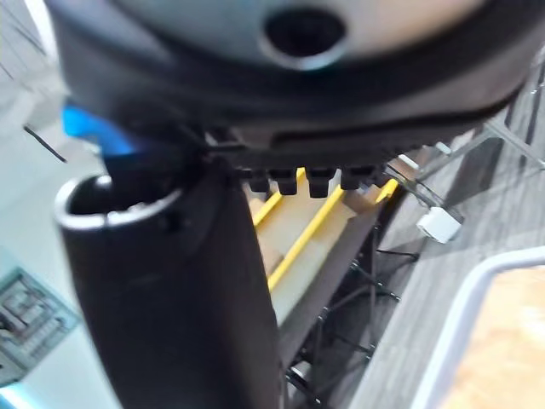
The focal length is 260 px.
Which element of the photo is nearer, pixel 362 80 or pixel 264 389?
pixel 362 80

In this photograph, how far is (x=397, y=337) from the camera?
1079 mm

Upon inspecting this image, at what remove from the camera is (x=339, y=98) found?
0.049 m

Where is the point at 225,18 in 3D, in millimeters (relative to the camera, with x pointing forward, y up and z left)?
(41, 30, 8)

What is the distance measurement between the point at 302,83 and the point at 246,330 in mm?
55

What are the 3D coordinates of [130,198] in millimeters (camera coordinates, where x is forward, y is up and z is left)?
(52, 2, 30)

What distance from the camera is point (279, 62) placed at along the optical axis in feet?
0.148

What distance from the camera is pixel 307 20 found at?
0.042 meters

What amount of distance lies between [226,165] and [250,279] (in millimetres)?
28

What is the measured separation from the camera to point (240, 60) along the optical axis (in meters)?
0.044

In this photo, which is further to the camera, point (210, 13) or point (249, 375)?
point (249, 375)

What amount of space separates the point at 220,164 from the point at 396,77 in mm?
39

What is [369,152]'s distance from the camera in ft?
0.205

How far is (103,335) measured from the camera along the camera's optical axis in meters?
0.051

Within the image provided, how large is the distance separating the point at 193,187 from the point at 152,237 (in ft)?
0.039

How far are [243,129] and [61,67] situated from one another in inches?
1.36

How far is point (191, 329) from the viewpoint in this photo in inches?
2.09

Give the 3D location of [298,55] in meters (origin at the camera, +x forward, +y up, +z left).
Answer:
(0.045, 0.027, -0.004)

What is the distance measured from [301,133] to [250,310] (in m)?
0.044

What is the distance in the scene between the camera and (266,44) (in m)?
0.043

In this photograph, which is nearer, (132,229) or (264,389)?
(132,229)
